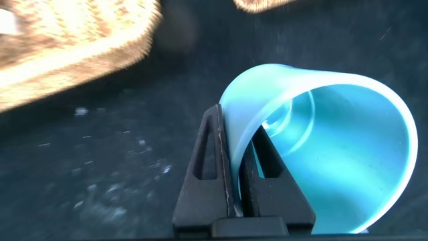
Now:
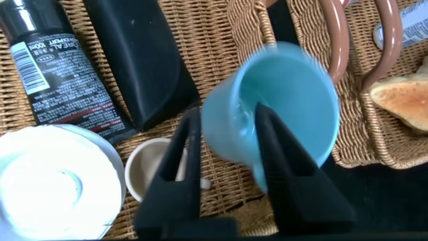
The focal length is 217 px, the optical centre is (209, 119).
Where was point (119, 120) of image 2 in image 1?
out of view
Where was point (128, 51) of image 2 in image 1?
out of view
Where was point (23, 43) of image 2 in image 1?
out of view
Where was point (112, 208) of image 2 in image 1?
out of view
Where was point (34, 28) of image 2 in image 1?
out of view
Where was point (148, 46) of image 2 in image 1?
out of view
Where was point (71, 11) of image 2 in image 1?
out of view
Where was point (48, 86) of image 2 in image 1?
out of view
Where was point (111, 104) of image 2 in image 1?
out of view
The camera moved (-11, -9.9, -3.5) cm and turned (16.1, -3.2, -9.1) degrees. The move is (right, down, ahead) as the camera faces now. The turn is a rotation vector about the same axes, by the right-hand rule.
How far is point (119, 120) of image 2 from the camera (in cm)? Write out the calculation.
Match in image 1: out of view, so can't triangulate
Depth ~ 19.8 cm
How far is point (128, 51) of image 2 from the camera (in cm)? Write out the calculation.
Match in image 1: out of view, so can't triangulate
Depth ~ 18.8 cm
